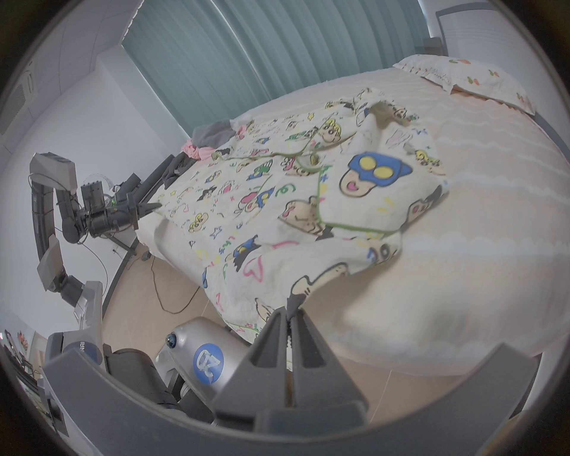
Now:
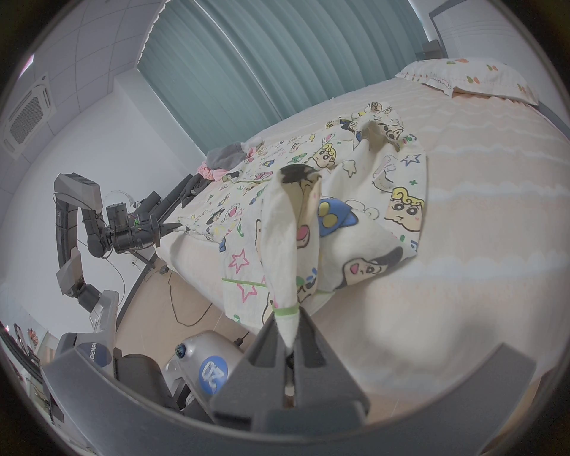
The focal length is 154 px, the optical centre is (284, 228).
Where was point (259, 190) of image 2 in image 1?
[257, 166]
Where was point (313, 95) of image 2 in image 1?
[306, 77]
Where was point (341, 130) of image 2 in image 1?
[345, 109]
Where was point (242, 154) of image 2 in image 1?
[231, 131]
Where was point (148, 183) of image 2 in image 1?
[128, 165]
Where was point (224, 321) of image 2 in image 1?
[212, 306]
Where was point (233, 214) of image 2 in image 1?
[227, 191]
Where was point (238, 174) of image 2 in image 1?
[229, 150]
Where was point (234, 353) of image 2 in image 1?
[228, 339]
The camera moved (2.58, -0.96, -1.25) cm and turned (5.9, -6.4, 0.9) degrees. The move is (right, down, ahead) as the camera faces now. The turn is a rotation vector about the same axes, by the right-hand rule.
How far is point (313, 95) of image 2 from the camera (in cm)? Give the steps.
Match in image 1: (306, 77)
Lens distortion: too large to triangulate
Depth by eye ≈ 118.8 cm
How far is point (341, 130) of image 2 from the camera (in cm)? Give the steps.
Match in image 1: (345, 109)
Lens distortion: too large to triangulate
Depth by eye ≈ 25.3 cm
